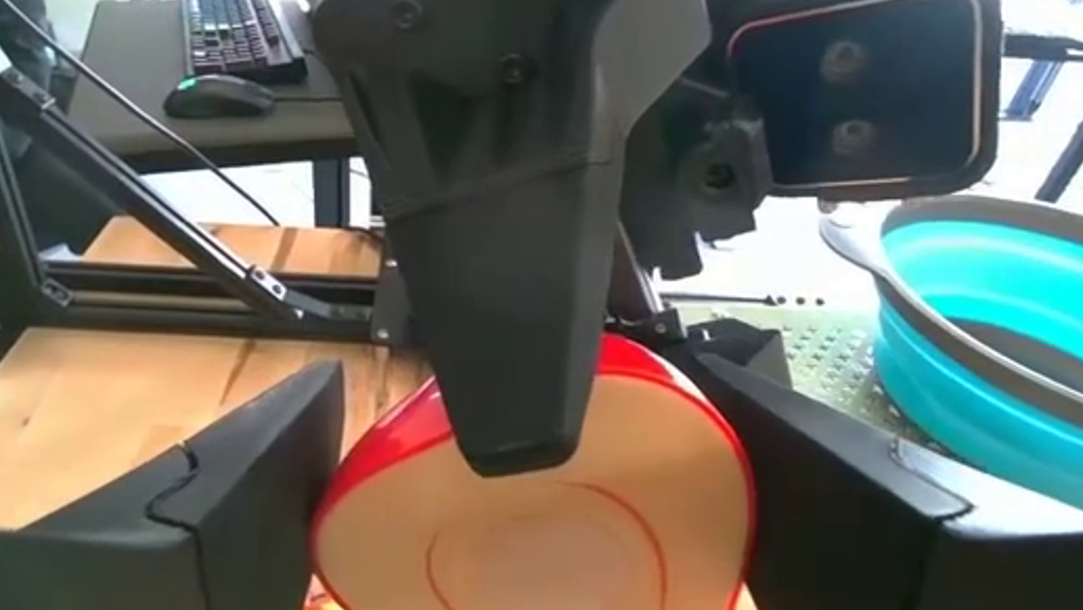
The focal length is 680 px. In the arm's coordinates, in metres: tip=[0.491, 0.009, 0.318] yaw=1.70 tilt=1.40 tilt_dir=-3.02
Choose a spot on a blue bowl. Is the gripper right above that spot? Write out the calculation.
Blue bowl: pixel (1000, 284)
Spot straight below the gripper: (527, 378)
Gap right in the image: about 0.320 m
Gap up in the image: about 0.259 m
Image right, in the arm's axes = (cos(yaw), sin(yaw)) = (cos(1.70), sin(1.70)) = (-0.129, 0.992)
Image up, in the arm's axes = (-sin(yaw), cos(yaw)) = (-0.992, -0.129)
Move = gap right * image right + gap up * image up = 0.320 * (-0.129, 0.992) + 0.259 * (-0.992, -0.129) = (-0.298, 0.284) m
Goal = tip + move = (0.491, 0.009) + (-0.298, 0.284) = (0.193, 0.293) m
Distance to move = sqrt((-0.298)^2 + 0.284^2) = 0.412 m
Lined up (within 0.02 m)? 0.412 >= 0.02, so no
